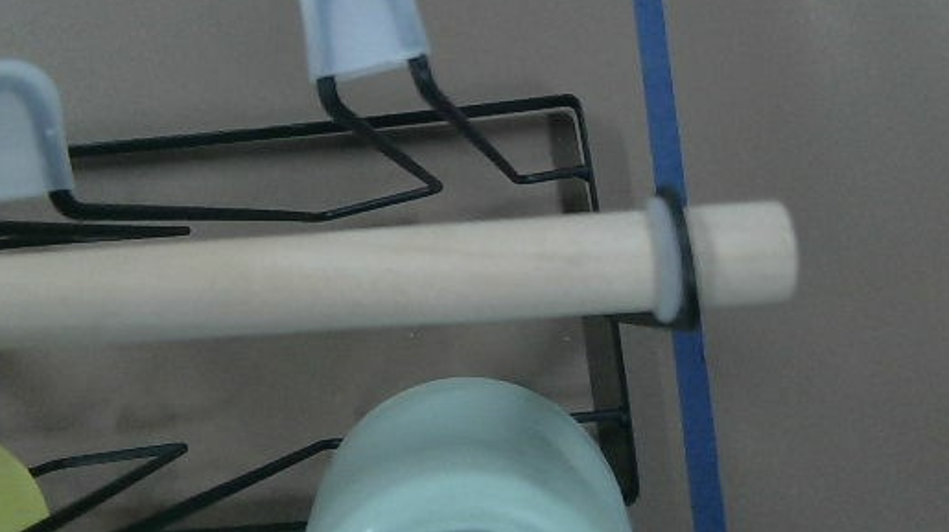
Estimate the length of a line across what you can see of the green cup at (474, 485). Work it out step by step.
Real size ≈ 6.1 cm
Opposite edges: (321, 485), (616, 485)
Size in the image = 616 − 321 = 295 px
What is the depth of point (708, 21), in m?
0.303
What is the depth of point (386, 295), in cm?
11.4
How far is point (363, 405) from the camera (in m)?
0.287
